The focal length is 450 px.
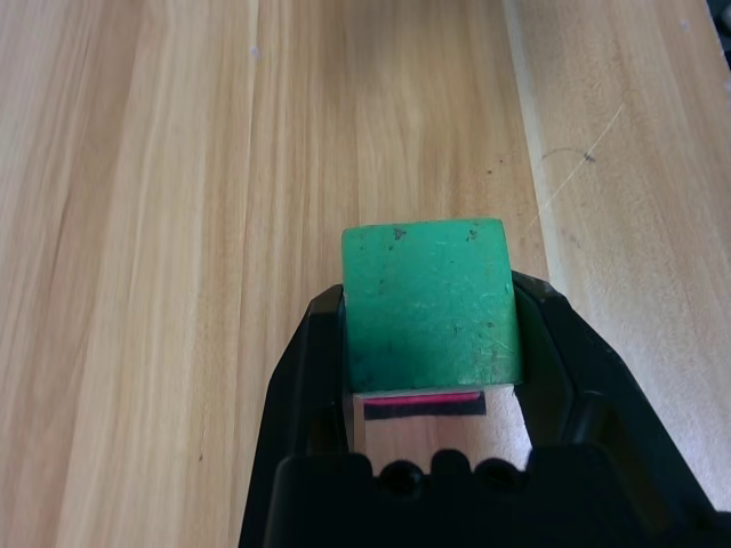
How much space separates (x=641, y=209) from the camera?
189 mm

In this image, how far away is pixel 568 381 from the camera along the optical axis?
3.09 inches

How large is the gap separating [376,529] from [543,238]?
6.48 inches

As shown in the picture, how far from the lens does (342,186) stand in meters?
0.220

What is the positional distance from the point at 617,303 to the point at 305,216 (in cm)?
14.1

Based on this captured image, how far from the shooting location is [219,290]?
21.5cm

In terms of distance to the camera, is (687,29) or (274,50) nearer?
(687,29)

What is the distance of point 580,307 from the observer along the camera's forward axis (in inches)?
7.18

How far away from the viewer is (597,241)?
0.619ft

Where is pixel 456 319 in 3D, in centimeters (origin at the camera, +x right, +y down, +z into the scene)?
(2.0, 1.0, 10.3)

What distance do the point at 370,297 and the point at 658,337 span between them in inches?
5.20

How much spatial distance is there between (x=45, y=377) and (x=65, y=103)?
166 mm

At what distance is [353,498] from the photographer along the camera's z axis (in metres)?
0.058

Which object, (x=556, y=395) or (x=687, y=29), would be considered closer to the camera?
(x=556, y=395)

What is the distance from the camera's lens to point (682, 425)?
16.4 centimetres

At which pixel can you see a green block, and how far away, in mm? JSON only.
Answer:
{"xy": [431, 306], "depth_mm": 104}

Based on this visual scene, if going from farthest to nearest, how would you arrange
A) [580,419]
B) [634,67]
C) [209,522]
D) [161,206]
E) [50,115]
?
[50,115]
[161,206]
[634,67]
[209,522]
[580,419]

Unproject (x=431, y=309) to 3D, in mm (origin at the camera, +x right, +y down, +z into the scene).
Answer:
(15, 8, 104)
